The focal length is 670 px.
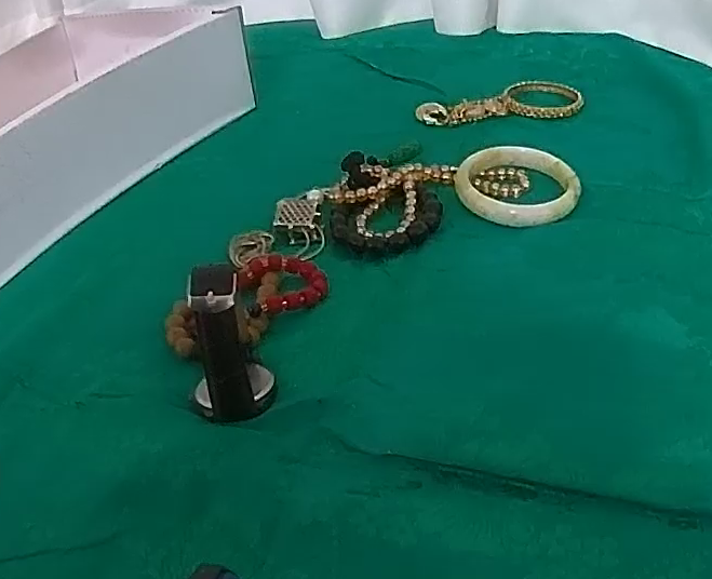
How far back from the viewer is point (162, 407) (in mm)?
285

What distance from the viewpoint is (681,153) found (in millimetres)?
422

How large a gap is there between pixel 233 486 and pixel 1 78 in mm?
604

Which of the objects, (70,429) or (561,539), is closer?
(561,539)

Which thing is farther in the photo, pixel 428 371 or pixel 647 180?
pixel 647 180

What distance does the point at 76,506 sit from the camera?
253 mm

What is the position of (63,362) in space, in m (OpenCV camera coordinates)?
(-0.152, 0.032, 0.316)

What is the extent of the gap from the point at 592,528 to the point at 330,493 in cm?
10.0

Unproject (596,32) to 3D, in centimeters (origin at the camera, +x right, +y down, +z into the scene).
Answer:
(23.8, -27.7, 62.8)

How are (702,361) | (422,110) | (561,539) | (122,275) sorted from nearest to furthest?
1. (561,539)
2. (702,361)
3. (122,275)
4. (422,110)

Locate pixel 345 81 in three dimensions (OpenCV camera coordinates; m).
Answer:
(-0.016, -0.195, 0.605)

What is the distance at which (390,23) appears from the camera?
0.754m

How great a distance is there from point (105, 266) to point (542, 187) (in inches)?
10.82

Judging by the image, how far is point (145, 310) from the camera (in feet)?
1.118

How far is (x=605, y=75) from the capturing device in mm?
540

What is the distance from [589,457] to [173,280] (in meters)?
0.237

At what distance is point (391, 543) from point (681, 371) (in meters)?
0.155

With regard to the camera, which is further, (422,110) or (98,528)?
(422,110)

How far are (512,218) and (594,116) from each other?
0.561 ft

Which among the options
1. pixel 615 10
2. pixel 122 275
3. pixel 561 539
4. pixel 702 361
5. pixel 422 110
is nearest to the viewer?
pixel 561 539

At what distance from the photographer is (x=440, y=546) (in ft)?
0.728

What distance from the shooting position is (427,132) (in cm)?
49.9

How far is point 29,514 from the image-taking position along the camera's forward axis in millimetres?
252
